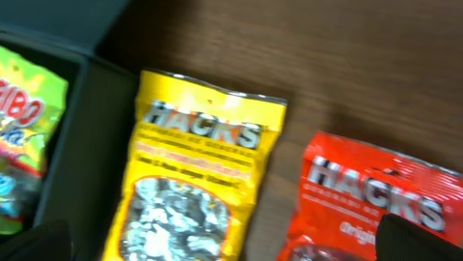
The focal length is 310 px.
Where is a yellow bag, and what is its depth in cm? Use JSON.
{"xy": [207, 128], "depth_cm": 23.0}
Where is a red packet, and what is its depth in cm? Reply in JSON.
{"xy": [364, 181], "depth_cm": 21.1}
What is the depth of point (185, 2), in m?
0.261
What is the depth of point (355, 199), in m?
0.206
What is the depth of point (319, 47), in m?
0.238
